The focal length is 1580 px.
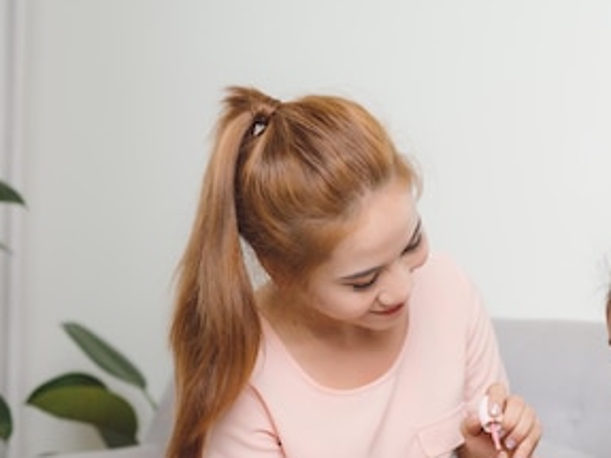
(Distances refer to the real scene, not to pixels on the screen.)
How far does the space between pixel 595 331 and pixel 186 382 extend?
2.42 ft

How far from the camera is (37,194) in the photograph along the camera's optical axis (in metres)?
3.47

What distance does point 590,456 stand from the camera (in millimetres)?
2261

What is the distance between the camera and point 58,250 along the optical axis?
344 centimetres

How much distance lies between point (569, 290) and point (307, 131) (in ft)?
3.03

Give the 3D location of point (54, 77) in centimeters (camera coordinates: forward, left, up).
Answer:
(346, 54, 32)

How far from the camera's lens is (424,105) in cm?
281

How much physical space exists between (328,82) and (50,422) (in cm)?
103

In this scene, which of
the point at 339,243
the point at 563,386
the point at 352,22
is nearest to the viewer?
the point at 339,243

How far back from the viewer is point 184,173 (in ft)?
10.6

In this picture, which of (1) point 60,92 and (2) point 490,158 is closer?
(2) point 490,158

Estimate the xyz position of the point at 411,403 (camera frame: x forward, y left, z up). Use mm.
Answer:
(1990, -135, -221)

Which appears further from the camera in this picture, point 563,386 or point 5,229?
point 5,229

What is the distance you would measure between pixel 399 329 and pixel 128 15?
1.51m

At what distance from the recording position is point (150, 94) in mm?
3302

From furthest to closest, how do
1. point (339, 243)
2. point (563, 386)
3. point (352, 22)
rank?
1. point (352, 22)
2. point (563, 386)
3. point (339, 243)

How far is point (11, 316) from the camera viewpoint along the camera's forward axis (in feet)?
10.9

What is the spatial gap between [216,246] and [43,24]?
173 centimetres

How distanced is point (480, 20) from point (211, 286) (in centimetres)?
106

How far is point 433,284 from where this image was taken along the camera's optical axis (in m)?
2.09

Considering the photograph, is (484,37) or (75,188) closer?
(484,37)

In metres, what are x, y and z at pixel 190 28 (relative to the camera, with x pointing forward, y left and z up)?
(3.23, 0.23, 0.40)

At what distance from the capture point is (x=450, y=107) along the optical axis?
2.77m
